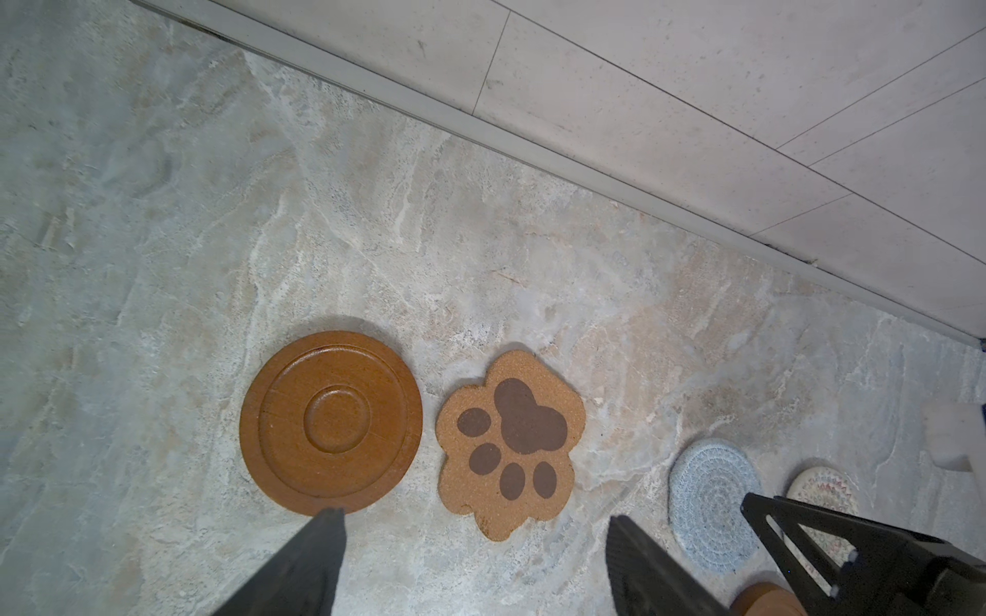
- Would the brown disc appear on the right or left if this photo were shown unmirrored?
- left
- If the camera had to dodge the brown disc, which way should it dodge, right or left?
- right
